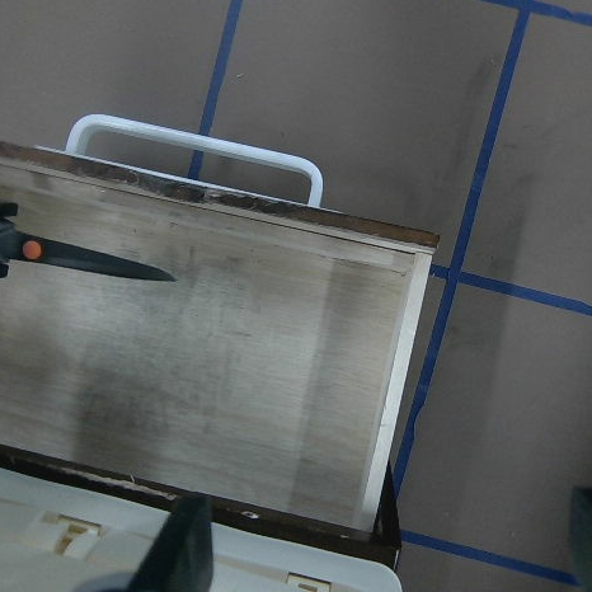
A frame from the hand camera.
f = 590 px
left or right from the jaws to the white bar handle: Left.
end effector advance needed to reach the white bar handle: 23.8 centimeters.
